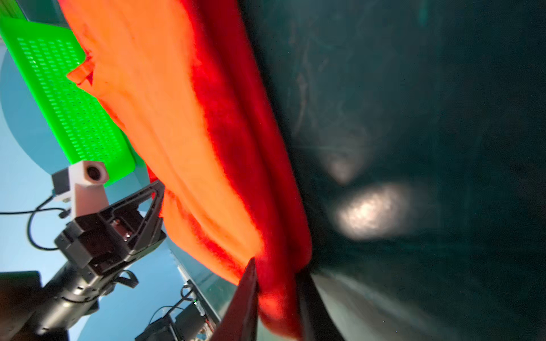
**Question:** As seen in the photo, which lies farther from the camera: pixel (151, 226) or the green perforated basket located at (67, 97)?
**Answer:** green perforated basket located at (67, 97)

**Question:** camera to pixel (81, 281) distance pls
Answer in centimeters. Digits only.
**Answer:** 20.9

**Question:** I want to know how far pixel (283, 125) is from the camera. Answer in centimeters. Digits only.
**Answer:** 6.5

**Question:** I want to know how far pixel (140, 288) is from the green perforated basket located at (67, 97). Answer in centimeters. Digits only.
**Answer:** 65.0

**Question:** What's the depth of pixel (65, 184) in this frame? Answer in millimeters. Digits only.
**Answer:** 233

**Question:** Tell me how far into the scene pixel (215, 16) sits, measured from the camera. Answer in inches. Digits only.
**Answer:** 2.1

